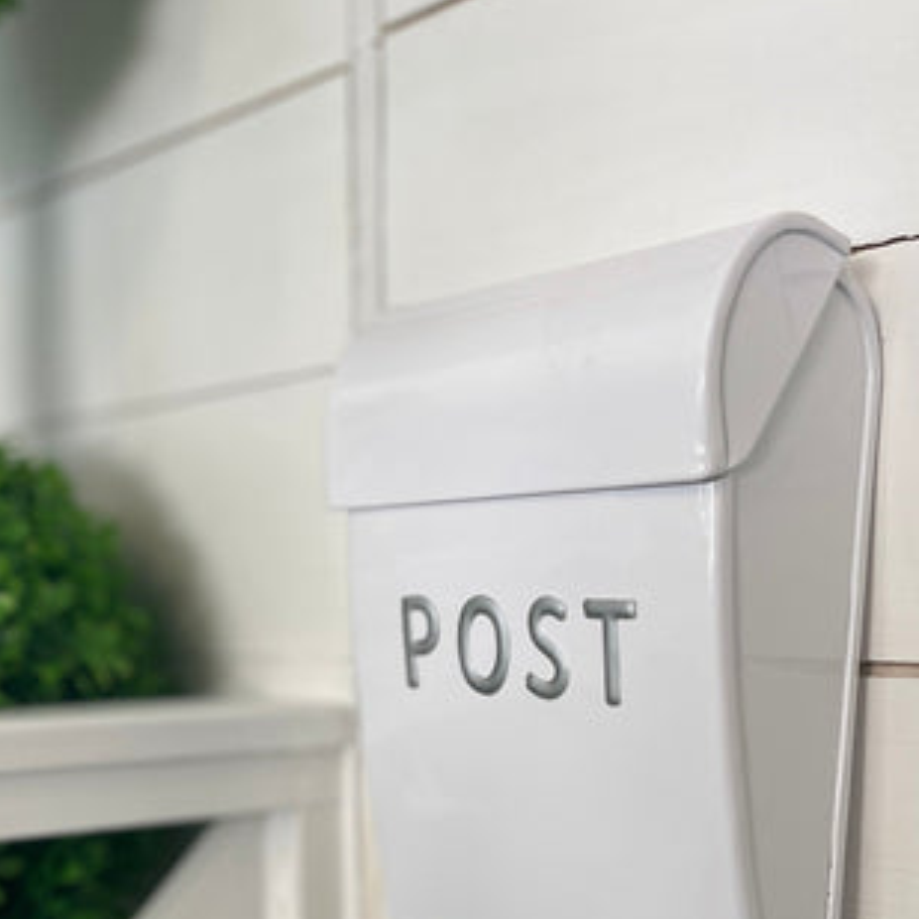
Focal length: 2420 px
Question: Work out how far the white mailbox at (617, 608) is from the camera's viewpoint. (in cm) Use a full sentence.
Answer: The camera sees the white mailbox at (617, 608) at a depth of 113.7 cm.

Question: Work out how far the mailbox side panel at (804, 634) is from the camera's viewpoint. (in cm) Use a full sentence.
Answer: The camera sees the mailbox side panel at (804, 634) at a depth of 112.7 cm.

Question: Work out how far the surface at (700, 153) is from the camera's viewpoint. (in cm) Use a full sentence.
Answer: The camera sees the surface at (700, 153) at a depth of 121.3 cm.

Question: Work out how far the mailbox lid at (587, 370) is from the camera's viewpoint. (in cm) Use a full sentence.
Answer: The camera sees the mailbox lid at (587, 370) at a depth of 113.1 cm.

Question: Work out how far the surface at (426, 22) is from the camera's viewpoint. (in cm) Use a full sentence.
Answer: The camera sees the surface at (426, 22) at a depth of 136.4 cm.

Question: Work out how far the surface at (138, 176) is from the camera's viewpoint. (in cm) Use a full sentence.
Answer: The camera sees the surface at (138, 176) at a depth of 161.3 cm.

